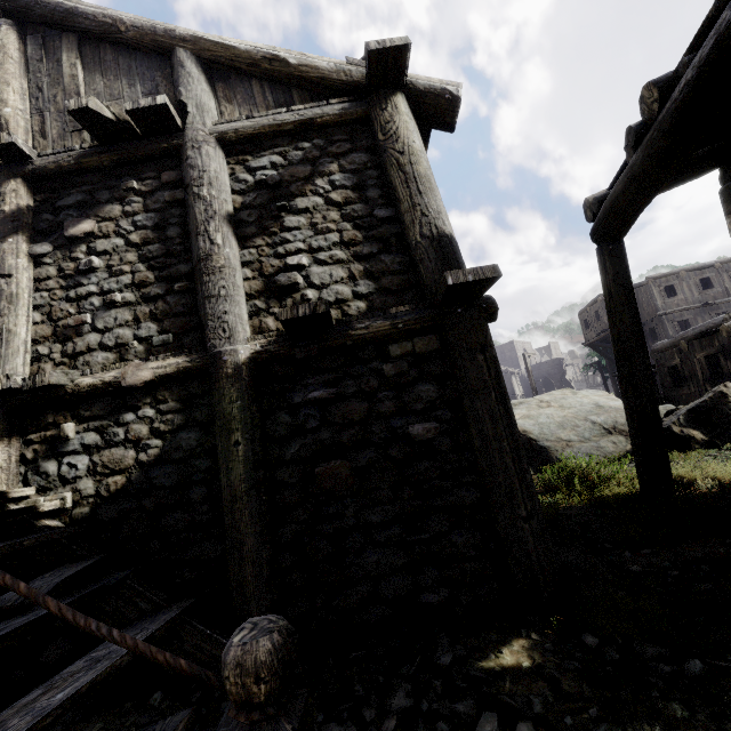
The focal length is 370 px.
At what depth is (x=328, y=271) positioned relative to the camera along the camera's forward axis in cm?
408

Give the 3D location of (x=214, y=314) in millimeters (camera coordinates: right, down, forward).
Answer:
(-1583, -532, 3824)

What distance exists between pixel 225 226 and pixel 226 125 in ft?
4.71

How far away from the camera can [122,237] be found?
170 inches

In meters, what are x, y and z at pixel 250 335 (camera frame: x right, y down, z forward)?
(-1.23, -0.32, 3.91)

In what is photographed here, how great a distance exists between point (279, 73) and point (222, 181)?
1730 millimetres

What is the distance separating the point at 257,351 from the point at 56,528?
2493 mm

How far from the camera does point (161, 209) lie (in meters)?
4.39

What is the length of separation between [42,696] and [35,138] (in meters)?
5.94

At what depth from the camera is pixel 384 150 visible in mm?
4344

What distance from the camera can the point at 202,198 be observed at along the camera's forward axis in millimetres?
4188

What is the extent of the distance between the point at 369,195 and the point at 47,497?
463cm

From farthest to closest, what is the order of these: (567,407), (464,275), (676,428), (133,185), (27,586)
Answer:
(567,407) → (676,428) → (133,185) → (464,275) → (27,586)

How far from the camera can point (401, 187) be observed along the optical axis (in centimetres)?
416

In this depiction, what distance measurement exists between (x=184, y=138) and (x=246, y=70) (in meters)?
1.33

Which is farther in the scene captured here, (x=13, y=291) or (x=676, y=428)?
(x=676, y=428)

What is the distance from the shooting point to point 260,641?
4.58 feet

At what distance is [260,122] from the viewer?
14.7 feet

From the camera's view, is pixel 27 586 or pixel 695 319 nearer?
pixel 27 586

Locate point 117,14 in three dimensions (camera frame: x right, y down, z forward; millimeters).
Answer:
(-3300, -4666, 4855)

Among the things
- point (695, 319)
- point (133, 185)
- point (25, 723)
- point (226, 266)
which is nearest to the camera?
point (25, 723)

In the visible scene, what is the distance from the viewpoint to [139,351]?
12.9 feet

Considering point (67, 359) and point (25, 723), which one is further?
point (67, 359)
